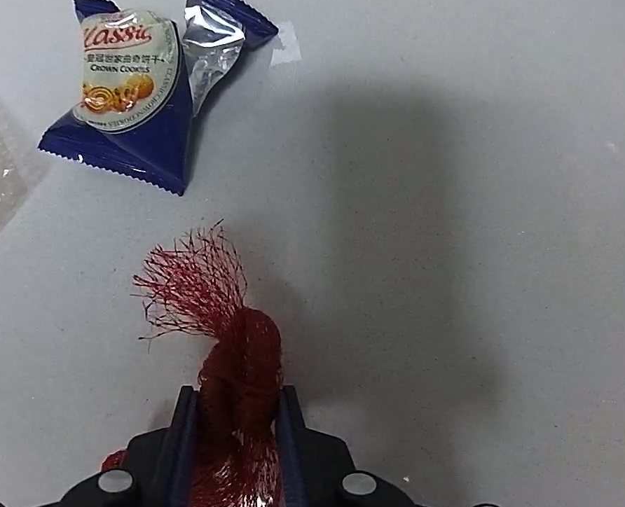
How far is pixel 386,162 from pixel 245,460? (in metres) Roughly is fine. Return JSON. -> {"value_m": 0.11}
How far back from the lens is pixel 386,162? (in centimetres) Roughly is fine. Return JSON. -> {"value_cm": 16}
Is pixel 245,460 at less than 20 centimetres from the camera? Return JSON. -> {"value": true}
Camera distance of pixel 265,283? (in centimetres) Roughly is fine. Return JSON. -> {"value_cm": 15}
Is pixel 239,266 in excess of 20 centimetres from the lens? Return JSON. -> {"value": false}
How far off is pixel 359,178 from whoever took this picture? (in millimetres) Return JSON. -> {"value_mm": 155}
